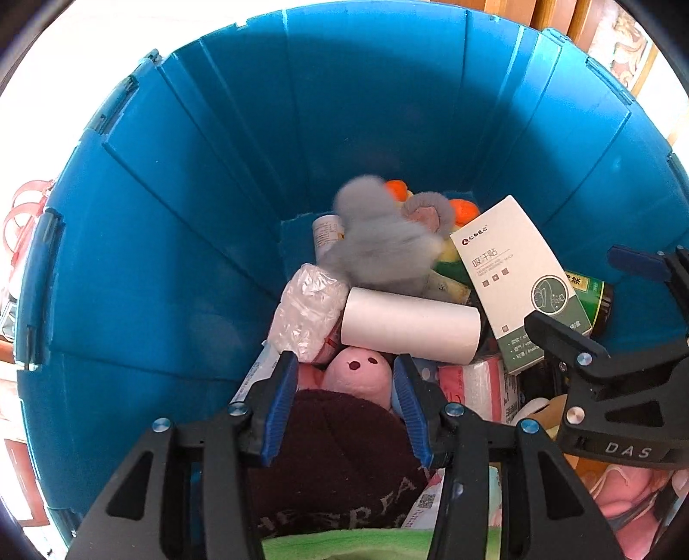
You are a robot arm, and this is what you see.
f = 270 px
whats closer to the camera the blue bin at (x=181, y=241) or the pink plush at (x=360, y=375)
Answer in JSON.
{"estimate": "blue bin"}

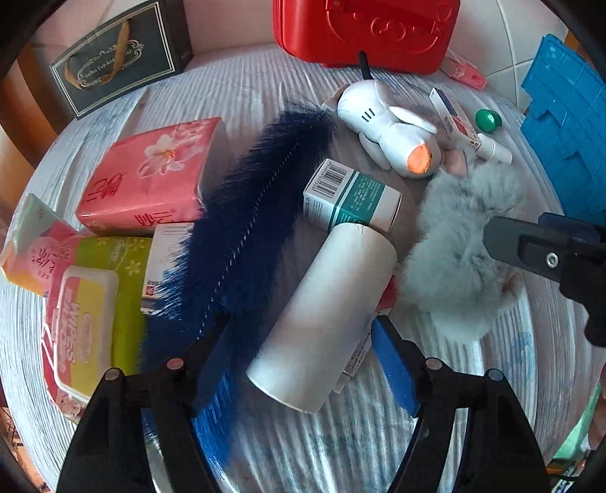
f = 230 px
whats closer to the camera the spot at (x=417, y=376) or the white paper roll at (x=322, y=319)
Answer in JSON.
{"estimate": "spot at (x=417, y=376)"}

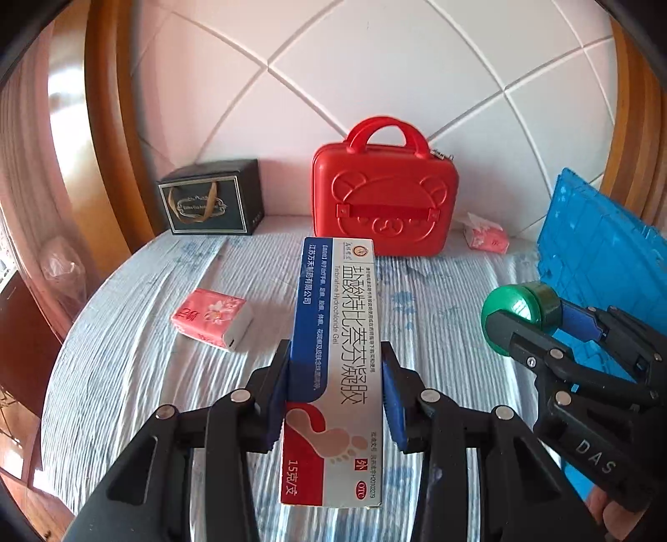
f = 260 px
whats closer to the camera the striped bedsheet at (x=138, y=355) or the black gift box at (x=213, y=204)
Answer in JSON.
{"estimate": "striped bedsheet"}

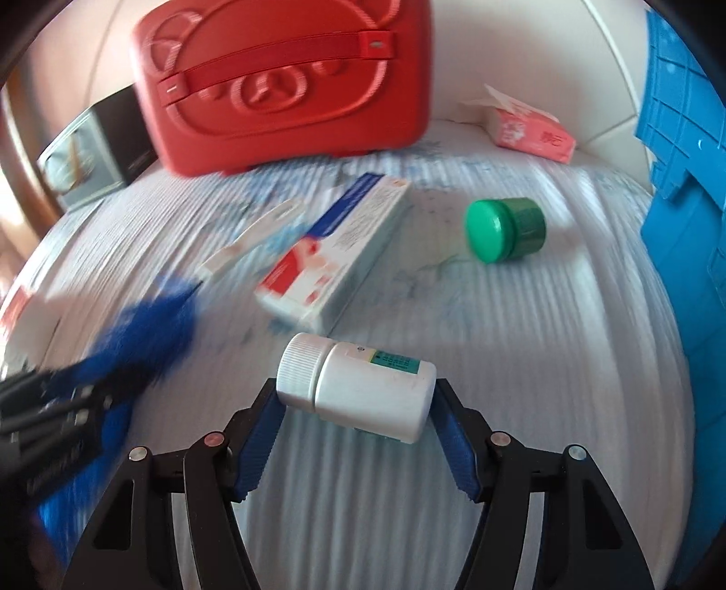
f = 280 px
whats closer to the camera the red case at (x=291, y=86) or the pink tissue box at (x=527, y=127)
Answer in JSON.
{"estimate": "red case"}

